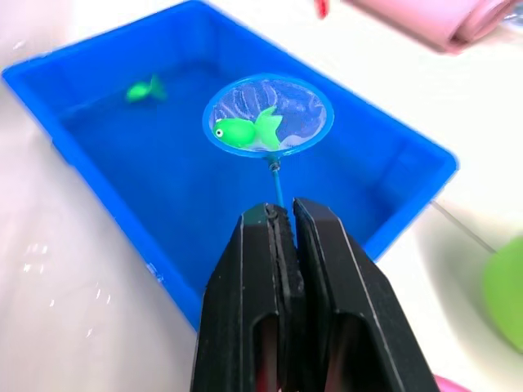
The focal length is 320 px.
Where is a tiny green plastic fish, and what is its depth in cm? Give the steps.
Position in the image: (153, 89)
Endpoints: (128, 102), (162, 86)
Span in the image = sqrt((162 - 128)^2 + (102 - 86)^2) = 38 px
Actual span ≈ 3.5 cm
Depth = focal length * actual span / span in the image = 320 * 3.5 / 38 = 29.5 cm
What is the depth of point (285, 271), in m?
0.065
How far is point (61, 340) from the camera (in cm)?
20.1
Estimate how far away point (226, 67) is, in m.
0.315
